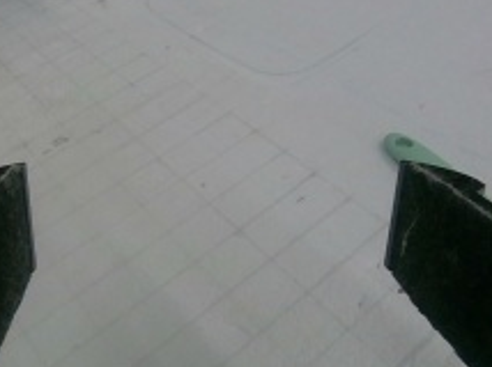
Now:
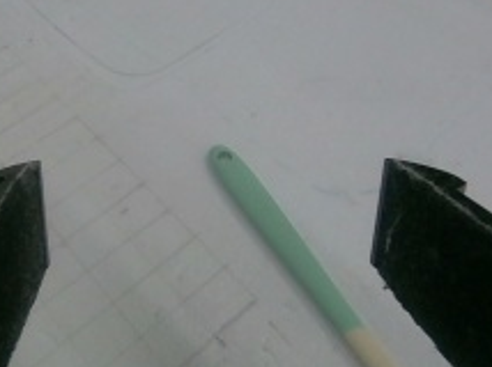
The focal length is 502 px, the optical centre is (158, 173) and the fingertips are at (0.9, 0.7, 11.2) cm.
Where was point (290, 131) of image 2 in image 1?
[469, 120]
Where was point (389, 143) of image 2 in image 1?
out of view
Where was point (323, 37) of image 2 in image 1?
[478, 34]
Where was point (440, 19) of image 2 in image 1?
out of view
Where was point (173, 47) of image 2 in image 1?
[318, 48]
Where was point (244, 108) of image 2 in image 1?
[411, 100]
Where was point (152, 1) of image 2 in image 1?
[287, 9]
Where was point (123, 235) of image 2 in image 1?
[304, 222]
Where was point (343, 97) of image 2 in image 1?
out of view
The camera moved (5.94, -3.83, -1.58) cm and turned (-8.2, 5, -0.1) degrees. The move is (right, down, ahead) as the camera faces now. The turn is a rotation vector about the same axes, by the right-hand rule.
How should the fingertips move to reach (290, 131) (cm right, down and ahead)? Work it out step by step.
Match in image 1: (469, 120)
Lens distortion: small
Corrected for the turn = (469, 120) rotated by (8.2, -5, 0.1) degrees = (418, 51)
Shift in x = 418 - 290 = 128 px
Pixels from centre = 418 - 158 = 260 px
Depth = (focal length * move right - pixels from centre * move ahead) / shift = (502 * 5.94 - 260 * (-1.58)) / 128 = (2981.88 - (-410.8)) / 128 = 3392.68 / 128 = 26.5 cm
Right of the camera = (x - centre x) * depth / focal length = (290 - 158) * 26.5 / 502 = 7.0 cm
Down from the camera = (y - centre y) * depth / focal length = (131 - 173) * 26.5 / 502 = -2.2 cm
From the fingertips = (right, down, depth) - fingertips = (7.0, -2.2, 26.5) - (0.9, 0.7, 11.2) = (6.1, -2.9, 15.3) cm
Is that point where the fingertips would close? no
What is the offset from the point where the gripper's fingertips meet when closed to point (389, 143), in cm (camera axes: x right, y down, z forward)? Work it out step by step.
Match in image 1: out of view, so can't triangulate
Estimated depth ≈ 25.3 cm
Right of the camera = (x - centre x) * depth / focal length = (389 - 158) * 25.3 / 502 = 11.6 cm
Down from the camera = (y - centre y) * depth / focal length = (143 - 173) * 25.3 / 502 = -1.5 cm
From the fingertips = (right, down, depth) - fingertips = (11.6, -1.5, 25.3) - (0.9, 0.7, 11.2) = (10.7, -2.2, 14.1) cm
Is that point where the fingertips would close? no
